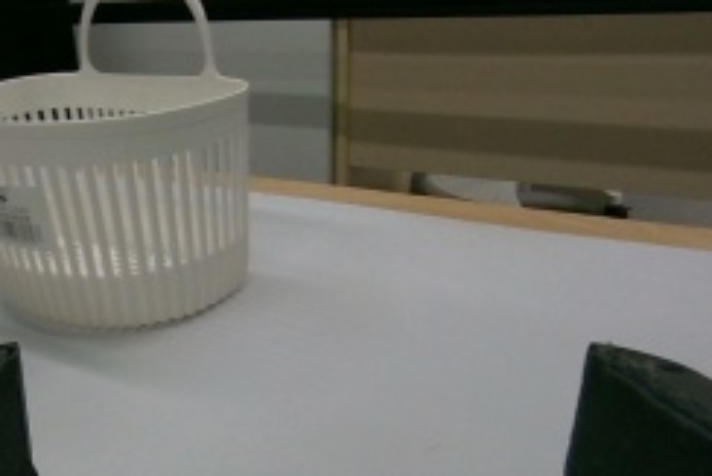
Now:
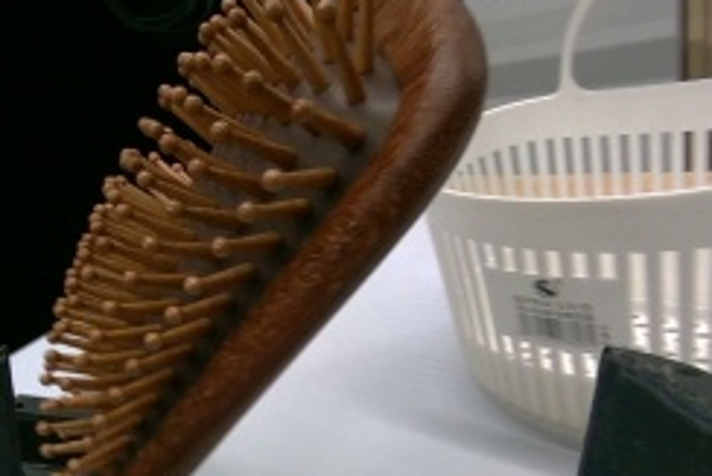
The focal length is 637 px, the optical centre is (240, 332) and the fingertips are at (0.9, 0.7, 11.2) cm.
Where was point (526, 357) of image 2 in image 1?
[5, 256]
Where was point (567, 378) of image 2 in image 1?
[28, 273]
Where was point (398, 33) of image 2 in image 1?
out of view
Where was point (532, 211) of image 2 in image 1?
out of view
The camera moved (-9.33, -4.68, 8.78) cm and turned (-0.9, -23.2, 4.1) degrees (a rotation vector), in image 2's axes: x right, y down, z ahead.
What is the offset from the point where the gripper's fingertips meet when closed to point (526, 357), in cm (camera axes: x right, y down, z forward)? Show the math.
In image 1: (5, 256)
Lens distortion: small
With the camera's turn undone = (5, 256) rotated by (0.9, 23.2, -4.1) degrees = (268, 258)
Parallax in x = 268 - 526 = -258 px
Pixels from centre = 268 - 240 = 28 px
Depth = (focal length × move right - pixels from centre × move ahead) / parallax = (637 × (-9.33) - 28 × 8.78) / (-258) = (-5943.21 - 245.84) / (-258) = -6189.05 / (-258) = 24.0 cm
Right of the camera = (x - centre x) × depth / focal length = (526 - 240) × 24.0 / 637 = 10.8 cm
Down from the camera = (y - centre y) × depth / focal length = (357 - 332) × 24.0 / 637 = 0.9 cm
From the fingertips = (right, down, depth) - fingertips = (10.8, 0.9, 24.0) - (0.9, 0.7, 11.2) = (9.9, 0.2, 12.8) cm
Would closing now pinch that exact spot? no
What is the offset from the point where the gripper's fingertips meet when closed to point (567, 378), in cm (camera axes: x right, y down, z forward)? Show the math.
In image 1: (28, 273)
Lens distortion: small
With the camera's turn undone = (28, 273) rotated by (0.9, 23.2, -4.1) degrees = (289, 271)
Parallax in x = 289 - 567 = -278 px
Pixels from centre = 289 - 240 = 49 px
Depth = (focal length × move right - pixels from centre × move ahead) / parallax = (637 × (-9.33) - 49 × 8.78) / (-278) = (-5943.21 - 430.22) / (-278) = -6373.43 / (-278) = 22.9 cm
Right of the camera ≈ 11.9 cm
Down from the camera ≈ 1.7 cm
From the fingertips = (right, down, depth) - fingertips = (11.9, 1.7, 22.9) - (0.9, 0.7, 11.2) = (11.0, 1.0, 11.7) cm
Would closing now pinch that exact spot? no
